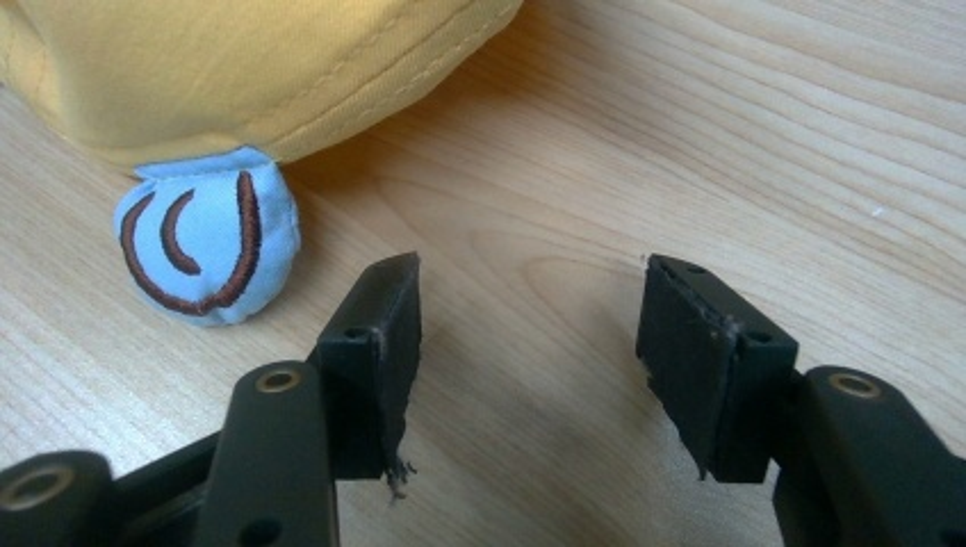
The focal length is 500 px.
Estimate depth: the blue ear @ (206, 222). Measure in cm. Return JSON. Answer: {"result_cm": 10.2}
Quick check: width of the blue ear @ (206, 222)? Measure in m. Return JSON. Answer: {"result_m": 0.036}
